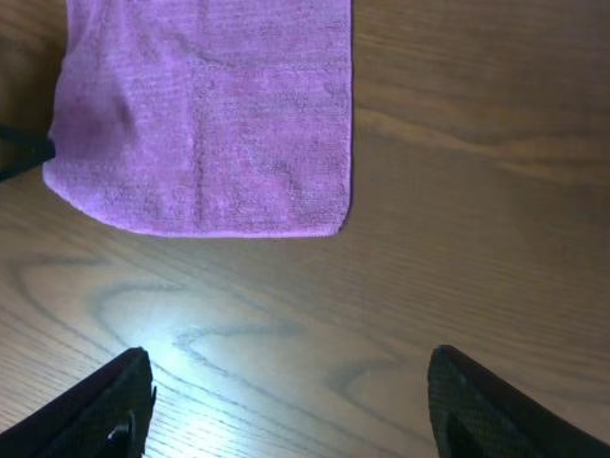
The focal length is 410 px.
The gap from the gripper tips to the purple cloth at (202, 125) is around 325 millimeters.
